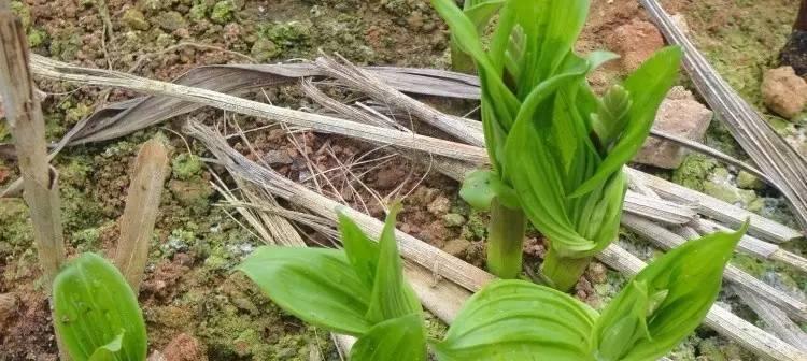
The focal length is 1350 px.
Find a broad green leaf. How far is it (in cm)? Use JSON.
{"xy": [541, 165], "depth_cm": 74.2}
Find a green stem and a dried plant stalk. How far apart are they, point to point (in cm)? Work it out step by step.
Green stem: at (505, 241), depth: about 80.0 cm
Dried plant stalk: at (141, 211), depth: about 72.9 cm
Offset in the image plane: about 20.2 cm
Depth offset = 80.0 - 72.9 = 7.1 cm
Straight-line distance = sqrt(offset in the image plane^2 + depth offset^2) = sqrt(20.2^2 + 7.1^2) = 21.4 cm
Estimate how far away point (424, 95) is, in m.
0.92
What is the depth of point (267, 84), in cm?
93.3
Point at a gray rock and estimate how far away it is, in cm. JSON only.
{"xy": [678, 125], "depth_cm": 90.2}
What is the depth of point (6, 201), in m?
0.86
